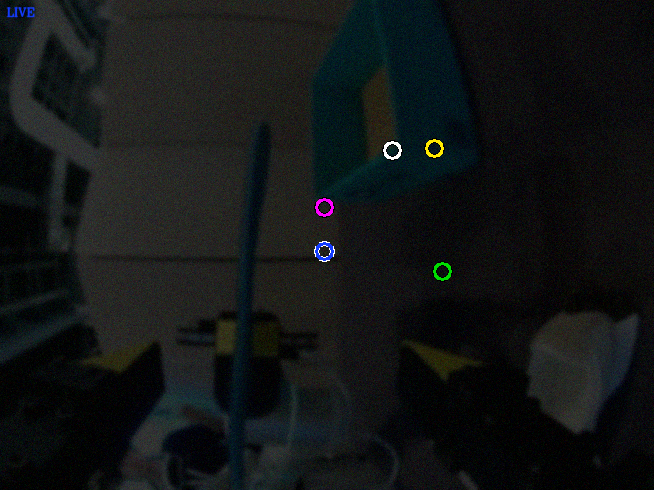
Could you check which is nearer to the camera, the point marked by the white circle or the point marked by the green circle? the point marked by the white circle
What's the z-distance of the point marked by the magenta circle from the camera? around 1.85 m
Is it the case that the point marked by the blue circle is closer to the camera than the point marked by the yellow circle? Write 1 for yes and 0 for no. 0
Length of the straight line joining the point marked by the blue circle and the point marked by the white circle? around 1.37 m
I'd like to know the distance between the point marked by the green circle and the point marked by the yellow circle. around 0.21 m
